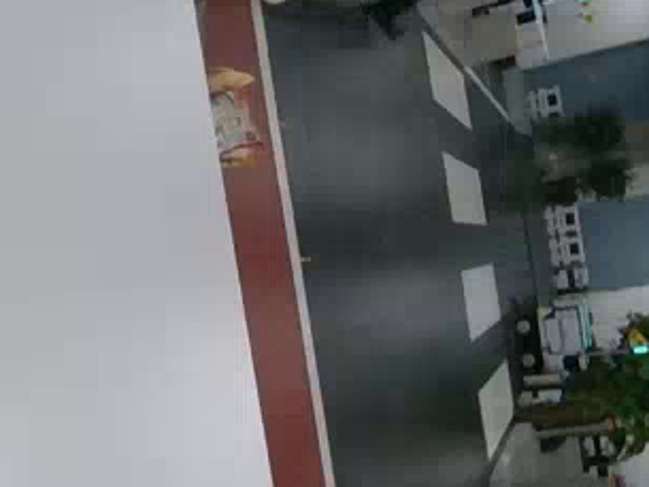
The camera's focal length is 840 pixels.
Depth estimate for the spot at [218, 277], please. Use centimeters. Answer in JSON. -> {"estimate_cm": 54.2}
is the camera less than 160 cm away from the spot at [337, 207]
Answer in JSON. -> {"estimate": false}
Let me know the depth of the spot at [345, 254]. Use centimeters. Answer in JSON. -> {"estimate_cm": 381.1}
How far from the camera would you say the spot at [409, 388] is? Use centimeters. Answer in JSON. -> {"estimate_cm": 454.5}
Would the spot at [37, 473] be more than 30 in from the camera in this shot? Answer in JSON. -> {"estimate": false}
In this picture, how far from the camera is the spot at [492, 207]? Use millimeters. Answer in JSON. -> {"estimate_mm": 8838}
